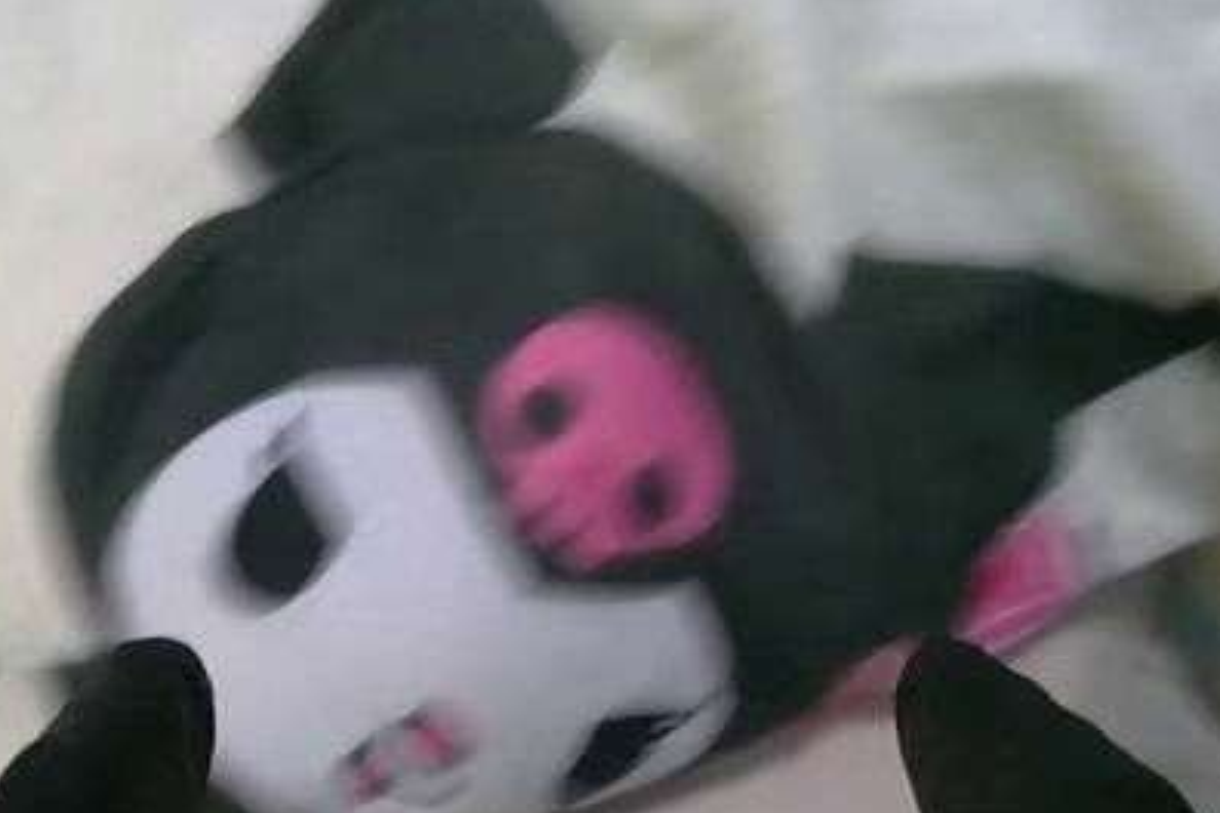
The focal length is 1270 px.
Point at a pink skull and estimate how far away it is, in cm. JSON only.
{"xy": [608, 438], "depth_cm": 18.9}
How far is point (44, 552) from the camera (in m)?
0.20
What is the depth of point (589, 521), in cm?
18.9
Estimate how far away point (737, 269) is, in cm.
19.3
